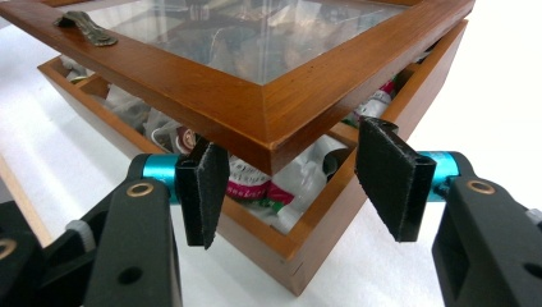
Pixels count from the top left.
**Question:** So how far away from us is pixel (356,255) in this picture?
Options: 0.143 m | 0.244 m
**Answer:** 0.143 m

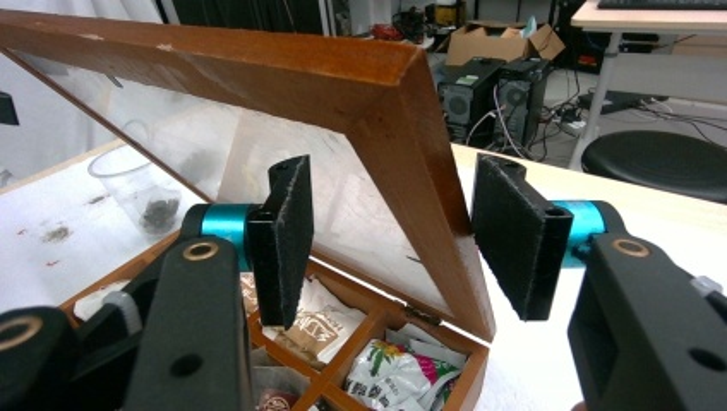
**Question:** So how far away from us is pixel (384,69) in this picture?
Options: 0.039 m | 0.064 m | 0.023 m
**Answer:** 0.064 m

